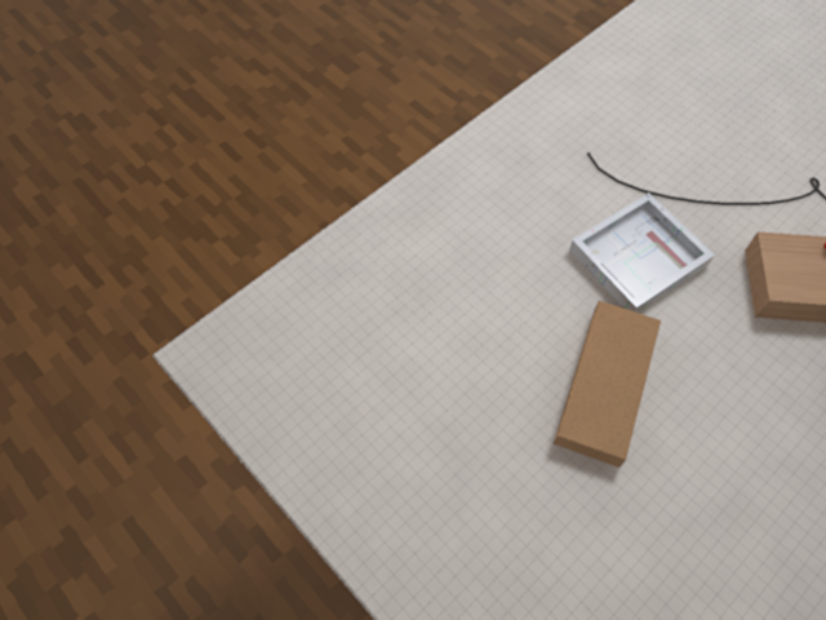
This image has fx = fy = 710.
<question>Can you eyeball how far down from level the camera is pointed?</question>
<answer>about 61°</answer>
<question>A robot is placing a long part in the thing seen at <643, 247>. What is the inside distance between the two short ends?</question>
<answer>about 0.096 m</answer>
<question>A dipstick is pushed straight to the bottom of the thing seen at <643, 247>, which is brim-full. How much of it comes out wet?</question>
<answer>about 0.013 m</answer>
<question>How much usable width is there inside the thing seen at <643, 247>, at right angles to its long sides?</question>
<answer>about 0.086 m</answer>
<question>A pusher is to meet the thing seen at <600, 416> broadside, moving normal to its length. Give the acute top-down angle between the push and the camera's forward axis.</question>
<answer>about 69°</answer>
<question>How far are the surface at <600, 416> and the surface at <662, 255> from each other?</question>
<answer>about 0.211 m</answer>
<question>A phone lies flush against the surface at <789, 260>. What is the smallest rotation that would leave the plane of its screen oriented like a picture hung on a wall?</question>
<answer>about 90°</answer>
